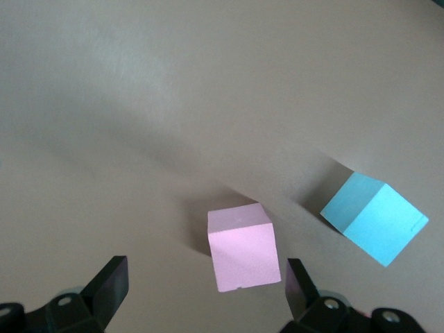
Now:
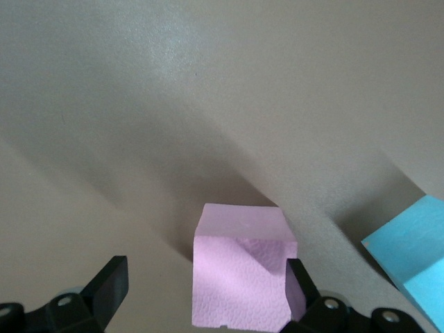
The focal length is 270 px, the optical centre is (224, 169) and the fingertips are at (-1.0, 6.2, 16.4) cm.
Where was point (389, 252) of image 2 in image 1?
[335, 215]
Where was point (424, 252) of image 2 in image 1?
[353, 210]
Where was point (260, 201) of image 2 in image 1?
[245, 201]
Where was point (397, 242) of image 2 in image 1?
[339, 208]
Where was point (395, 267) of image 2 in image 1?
[339, 224]
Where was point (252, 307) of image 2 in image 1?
[254, 270]
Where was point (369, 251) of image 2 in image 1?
[325, 218]
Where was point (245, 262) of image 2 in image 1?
[243, 243]
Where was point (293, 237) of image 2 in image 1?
[272, 221]
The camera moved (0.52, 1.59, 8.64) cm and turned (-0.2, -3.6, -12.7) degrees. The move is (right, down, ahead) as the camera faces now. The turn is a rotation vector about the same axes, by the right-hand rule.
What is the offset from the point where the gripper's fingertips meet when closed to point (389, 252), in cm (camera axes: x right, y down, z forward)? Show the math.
Match in image 1: (335, 215)
Lens distortion: small
Corrected for the turn = (335, 215) rotated by (0.2, 3.6, 12.7) degrees = (342, 241)
Disparity in x = 342 - 389 = -47 px
Pixels from centre = 342 - 224 = 118 px
Depth = (focal length · move right - pixels from centre · move ahead) / disparity = (270 · 0.52 - 118 · 8.64) / (-47) = (140.4 - 1019.52) / (-47) = -879.12 / (-47) = 18.7 cm
Right of the camera ≈ 11.6 cm
Down from the camera ≈ 5.8 cm
Offset = (right, down, depth) - fingertips = (11.6, 5.8, 18.7) - (-1.0, 6.2, 16.4) = (12.6, -0.4, 2.3) cm
Would the fingertips close on that exact spot? no
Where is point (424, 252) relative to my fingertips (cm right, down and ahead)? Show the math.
Match in image 1: (353, 210)
Lens distortion: small
Corrected for the turn = (353, 210) rotated by (0.2, 3.6, 12.7) degrees = (362, 240)
Disparity in x = 362 - 424 = -62 px
Pixels from centre = 362 - 224 = 138 px
Depth = (focal length · move right - pixels from centre · move ahead) / disparity = (270 · 0.52 - 138 · 8.64) / (-62) = (140.4 - 1192.32) / (-62) = -1051.92 / (-62) = 17.0 cm
Right of the camera ≈ 12.8 cm
Down from the camera ≈ 5.3 cm
Offset = (right, down, depth) - fingertips = (12.8, 5.3, 17.0) - (-1.0, 6.2, 16.4) = (13.8, -0.9, 0.6) cm
Would the fingertips close on that exact spot? no
